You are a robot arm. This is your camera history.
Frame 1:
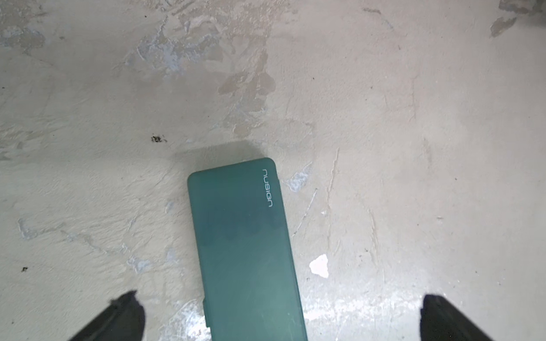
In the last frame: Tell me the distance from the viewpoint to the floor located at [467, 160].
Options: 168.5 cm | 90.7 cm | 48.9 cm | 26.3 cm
26.3 cm
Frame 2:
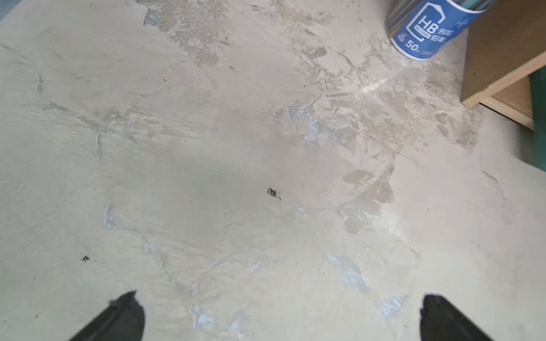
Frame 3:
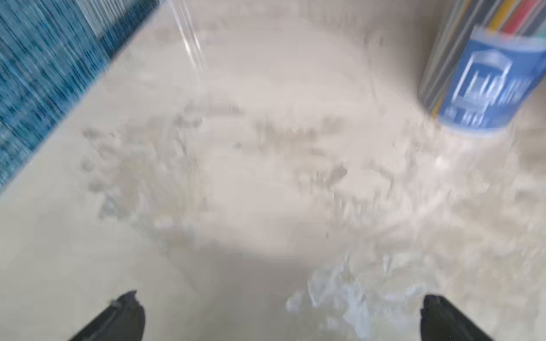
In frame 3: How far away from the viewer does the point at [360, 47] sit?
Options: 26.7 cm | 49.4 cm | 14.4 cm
26.7 cm
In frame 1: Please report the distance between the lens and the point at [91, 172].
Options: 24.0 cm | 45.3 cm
24.0 cm
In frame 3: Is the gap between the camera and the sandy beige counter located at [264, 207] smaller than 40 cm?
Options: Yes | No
Yes
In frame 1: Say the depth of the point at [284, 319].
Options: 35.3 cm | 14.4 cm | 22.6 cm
22.6 cm
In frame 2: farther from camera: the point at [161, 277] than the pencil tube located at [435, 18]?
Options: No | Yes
No
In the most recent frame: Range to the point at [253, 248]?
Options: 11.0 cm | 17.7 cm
17.7 cm
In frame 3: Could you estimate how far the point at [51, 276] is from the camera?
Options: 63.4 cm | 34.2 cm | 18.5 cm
18.5 cm
